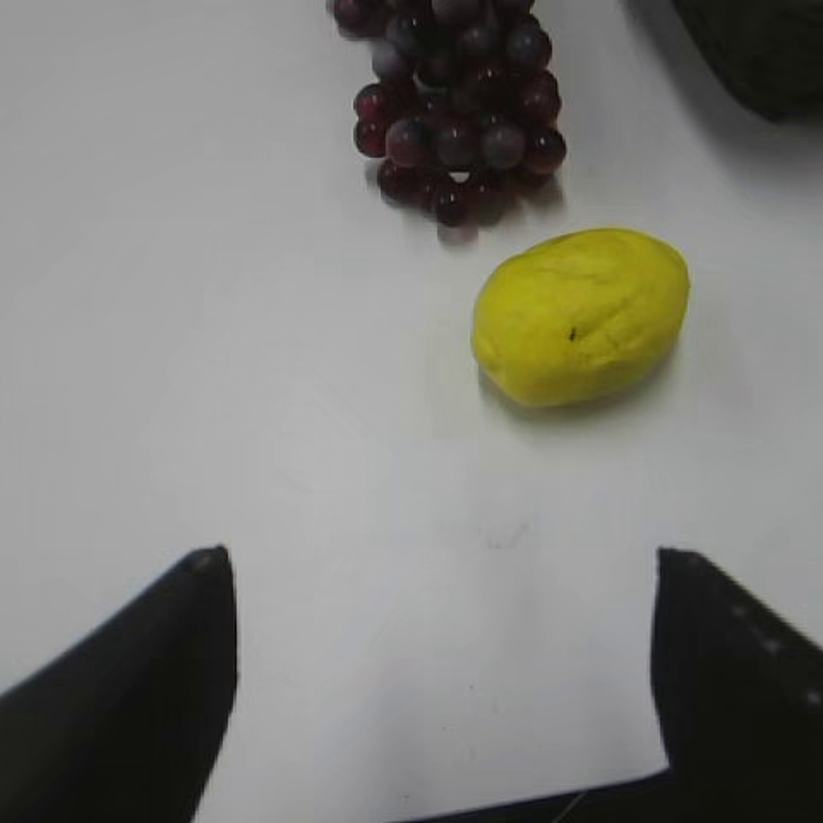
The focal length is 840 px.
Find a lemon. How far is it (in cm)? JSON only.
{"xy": [582, 312], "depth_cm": 26.3}
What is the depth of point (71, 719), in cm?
7.7
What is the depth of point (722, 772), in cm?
9.5
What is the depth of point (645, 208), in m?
0.343
